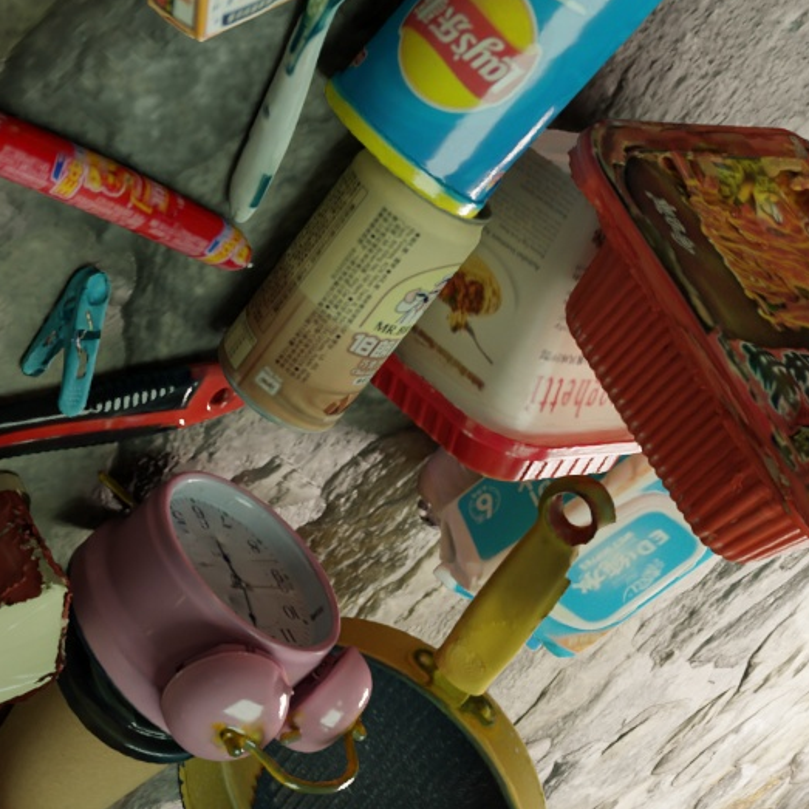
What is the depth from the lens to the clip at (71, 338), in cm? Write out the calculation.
Edge pixels: (93, 264), (59, 414)
Actual size across the view: about 5.7 cm
Apparent size = sqrt((93 - 59)^2 + (414 - 264)^2) = 154 px
Focal length: about 1420 px
Depth = focal length * actual size / apparent size = 1420 * 5.7 / 154 = 52.6 cm
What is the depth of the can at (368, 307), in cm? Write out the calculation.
Edge pixels: (418, 194), (259, 411)
Actual size across the view: about 10.7 cm
Apparent size = sqrt((418 - 259)^2 + (411 - 194)^2) = 269 px
Depth = focal length * actual size / apparent size = 1420 * 10.7 / 269 = 56.5 cm
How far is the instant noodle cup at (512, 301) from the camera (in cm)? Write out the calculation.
Edge pixels: (547, 130), (545, 478)
Actual size across the view: about 14.8 cm
Apparent size = sqrt((547 - 545)^2 + (478 - 130)^2) = 348 px
Depth = focal length * actual size / apparent size = 1420 * 14.8 / 348 = 60.4 cm
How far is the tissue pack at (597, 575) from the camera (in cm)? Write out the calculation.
Edge pixels: (438, 556), (714, 557)
Actual size across the view: about 13.2 cm
Apparent size = sqrt((714 - 438)^2 + (557 - 556)^2) = 276 px
Depth = focal length * actual size / apparent size = 1420 * 13.2 / 276 = 67.9 cm
